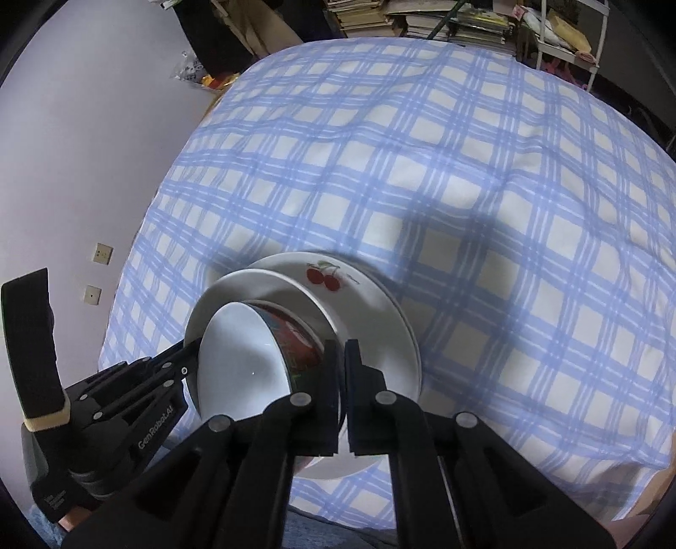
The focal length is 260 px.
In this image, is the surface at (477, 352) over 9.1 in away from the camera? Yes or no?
no

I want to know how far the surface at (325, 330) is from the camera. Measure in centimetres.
14.4 cm

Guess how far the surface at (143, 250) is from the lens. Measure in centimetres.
35.6 cm

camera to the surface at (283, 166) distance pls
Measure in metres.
0.261 m

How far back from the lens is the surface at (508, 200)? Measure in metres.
0.172 m

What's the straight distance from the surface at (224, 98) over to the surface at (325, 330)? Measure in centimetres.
52.3 cm

